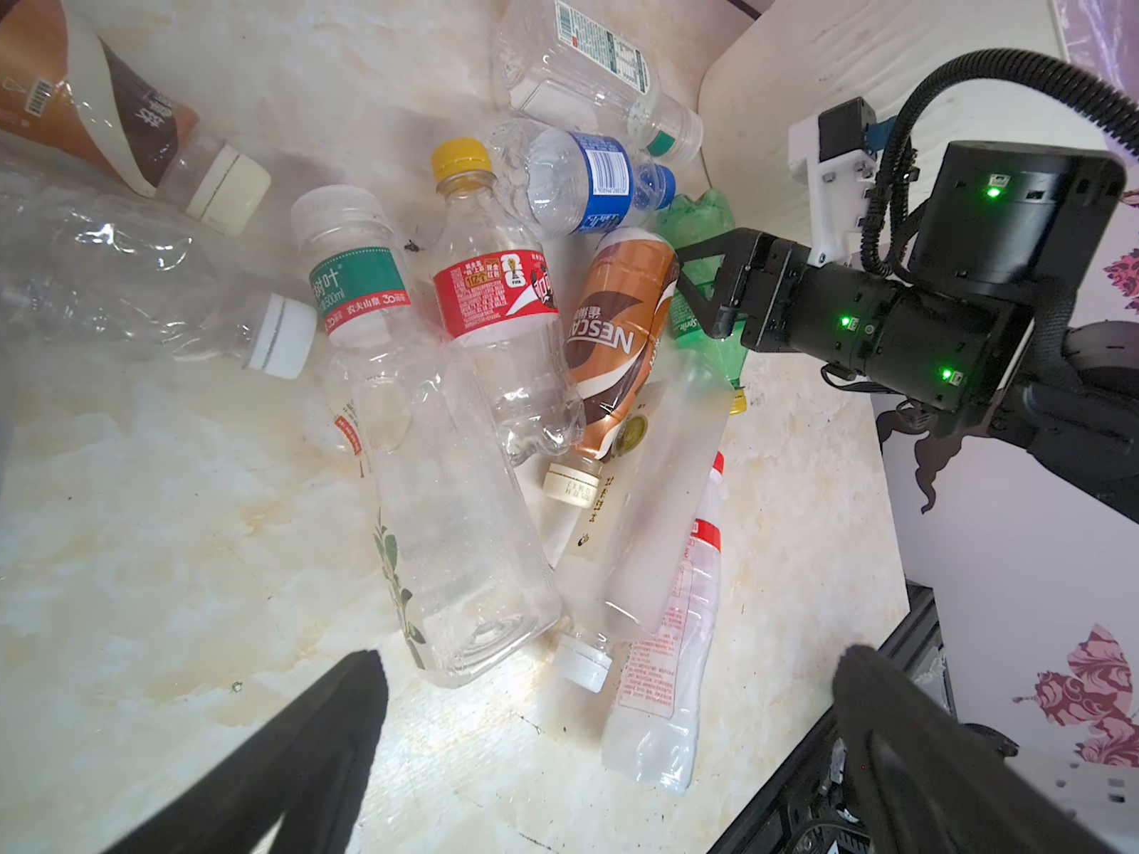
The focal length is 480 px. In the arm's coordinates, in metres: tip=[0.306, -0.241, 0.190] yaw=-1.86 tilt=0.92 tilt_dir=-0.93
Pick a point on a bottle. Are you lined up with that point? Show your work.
Bottle: at (463, 564)
Where the gripper would land if lowered straight down: (411, 604)
Offset right in the picture ~ 0.017 m
Offset up in the picture ~ 0.013 m
Picture right, in the arm's axes = (cos(yaw), sin(yaw)) = (cos(-1.86), sin(-1.86)) = (-0.285, -0.958)
Picture up, in the arm's axes = (-sin(yaw), cos(yaw)) = (0.958, -0.285)
Move = offset right * picture right + offset up * picture up = 0.017 * (-0.285, -0.958) + 0.013 * (0.958, -0.285) = (0.008, -0.020) m
Goal = tip + move = (0.306, -0.241) + (0.008, -0.020) = (0.314, -0.261) m
Distance to move = sqrt(0.008**2 + (-0.020)**2) = 0.022 m
Lined up (within 0.02 m)? 0.022 >= 0.02, so no
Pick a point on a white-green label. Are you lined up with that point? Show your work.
White-green label: at (581, 30)
Where the gripper would land if lowered straight down: (411, 604)
Offset right in the picture ~ 0.070 m
Offset up in the picture ~ 0.297 m
Picture right, in the arm's axes = (cos(yaw), sin(yaw)) = (cos(-1.86), sin(-1.86)) = (-0.285, -0.958)
Picture up, in the arm's axes = (-sin(yaw), cos(yaw)) = (0.958, -0.285)
Move = offset right * picture right + offset up * picture up = 0.070 * (-0.285, -0.958) + 0.297 * (0.958, -0.285) = (0.265, -0.152) m
Goal = tip + move = (0.306, -0.241) + (0.265, -0.152) = (0.571, -0.393) m
Distance to move = sqrt(0.265**2 + (-0.152)**2) = 0.305 m
Lined up (within 0.02 m)? 0.305 >= 0.02, so no
